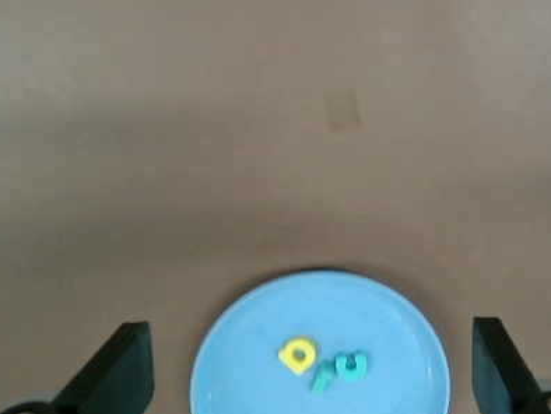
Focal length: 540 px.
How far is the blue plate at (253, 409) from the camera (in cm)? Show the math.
Actual size ≈ 19.2 cm
Opposite edges: (195, 364), (446, 364)
Apparent size = 446 - 195 = 251 px
Distance from the camera = focal length × actual size / apparent size = 540 × 19.2 / 251 = 41.3 cm
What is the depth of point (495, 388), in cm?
12.4
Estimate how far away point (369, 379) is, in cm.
43.1
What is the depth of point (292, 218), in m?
0.418
